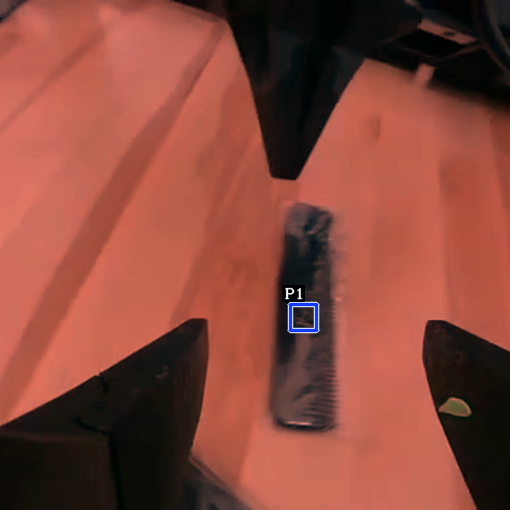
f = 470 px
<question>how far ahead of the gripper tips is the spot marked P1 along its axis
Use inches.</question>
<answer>4 in.</answer>
